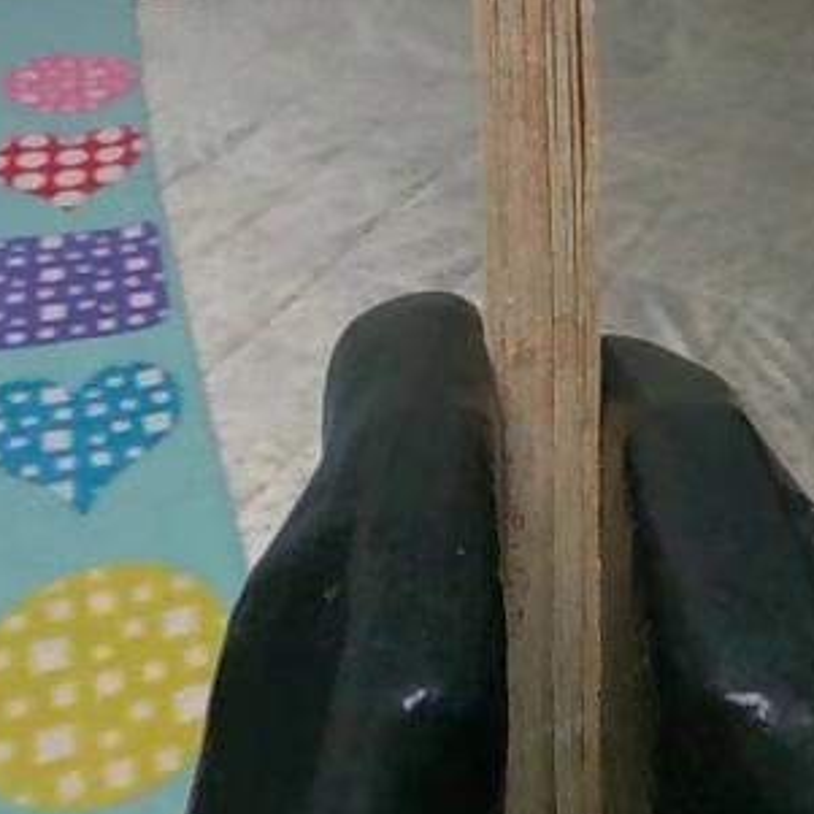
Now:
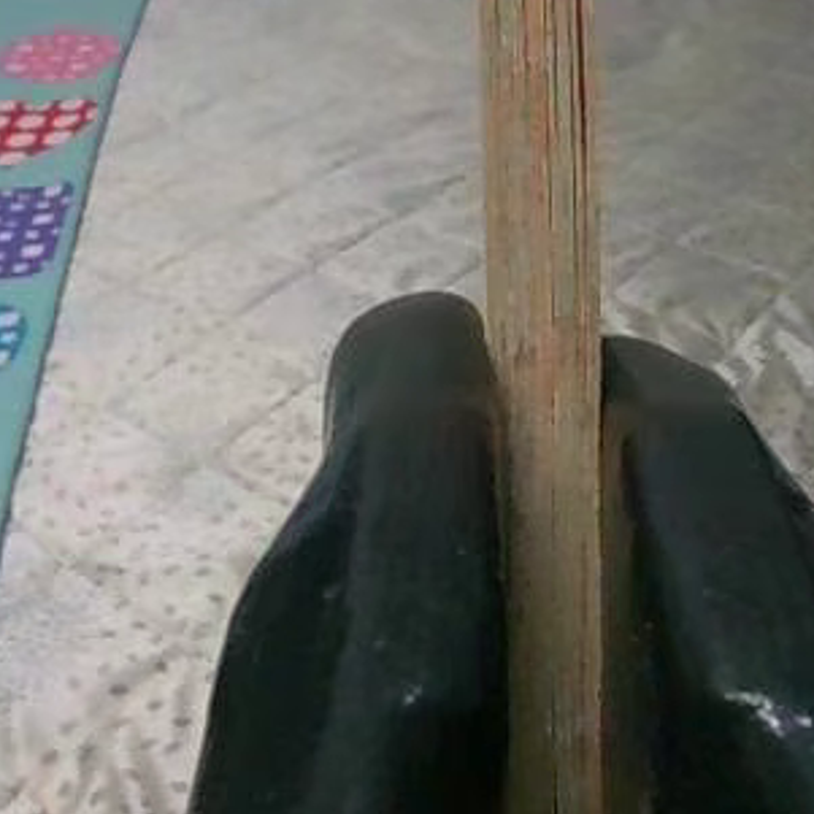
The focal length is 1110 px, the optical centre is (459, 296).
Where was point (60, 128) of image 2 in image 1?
[109, 162]
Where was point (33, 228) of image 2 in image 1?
[131, 274]
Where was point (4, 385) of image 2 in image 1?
[180, 450]
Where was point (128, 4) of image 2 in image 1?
[120, 22]
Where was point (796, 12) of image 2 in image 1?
[777, 11]
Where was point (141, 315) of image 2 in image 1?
[290, 360]
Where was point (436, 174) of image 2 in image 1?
hidden
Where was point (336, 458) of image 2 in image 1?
on the gripper
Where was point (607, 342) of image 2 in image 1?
on the gripper
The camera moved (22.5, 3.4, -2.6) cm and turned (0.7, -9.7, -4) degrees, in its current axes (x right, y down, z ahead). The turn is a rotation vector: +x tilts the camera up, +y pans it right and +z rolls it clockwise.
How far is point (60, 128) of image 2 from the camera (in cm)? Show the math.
In image 1: (109, 162)
Lens distortion: small
Without the rotation = (109, 162) rotated by (-0.7, 9.7, 4) degrees = (316, 164)
Shift in x = 316 - 60 = 256 px
Pixels from centre = 316 - 459 = -143 px
Depth = (focal length * move right - pixels from centre * move ahead) / shift = (1110 * 22.5 - (-143) * (-2.6)) / 256 = (24975 - 371.8) / 256 = 24603.2 / 256 = 96.1 cm
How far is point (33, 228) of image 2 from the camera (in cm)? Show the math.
In image 1: (131, 274)
Lens distortion: small
Without the rotation = (131, 274) rotated by (-0.7, 9.7, 4) degrees = (329, 272)
Shift in x = 329 - 33 = 296 px
Pixels from centre = 329 - 459 = -130 px
Depth = (focal length * move right - pixels from centre * move ahead) / shift = (1110 * 22.5 - (-130) * (-2.6)) / 296 = (24975 - 338) / 296 = 24637 / 296 = 83.2 cm
